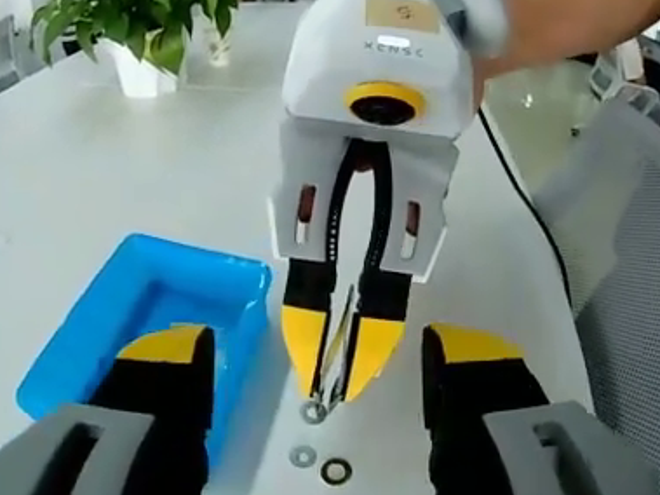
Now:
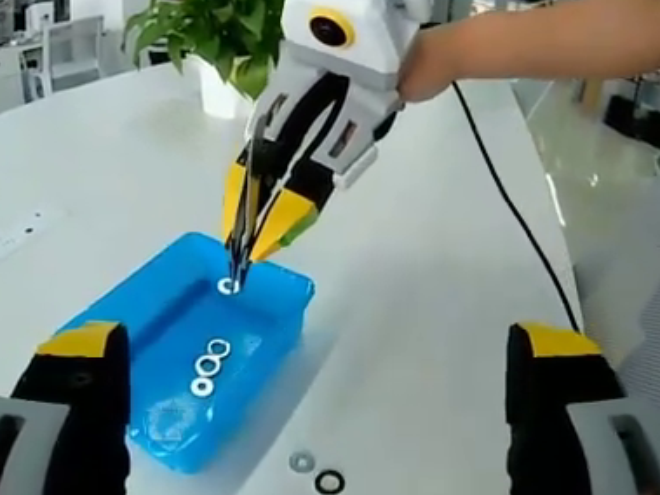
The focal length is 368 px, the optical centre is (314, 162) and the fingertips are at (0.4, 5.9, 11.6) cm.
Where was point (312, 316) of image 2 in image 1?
[275, 296]
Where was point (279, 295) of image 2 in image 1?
[235, 283]
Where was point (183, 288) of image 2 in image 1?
[139, 292]
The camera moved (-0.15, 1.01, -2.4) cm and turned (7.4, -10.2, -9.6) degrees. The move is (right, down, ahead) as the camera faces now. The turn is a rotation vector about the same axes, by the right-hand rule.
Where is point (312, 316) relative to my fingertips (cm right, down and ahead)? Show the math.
Same point in image 1: (275, 296)
Lens distortion: too large to triangulate
Estimated depth ≈ 29.2 cm
Right of the camera ≈ -0.2 cm
Down from the camera ≈ 13.0 cm
From the fingertips = (right, down, depth) - fingertips = (-0.2, 13.0, 29.2) - (0.4, 5.9, 11.6) = (-0.6, 7.1, 17.6) cm
Between the fingers? no
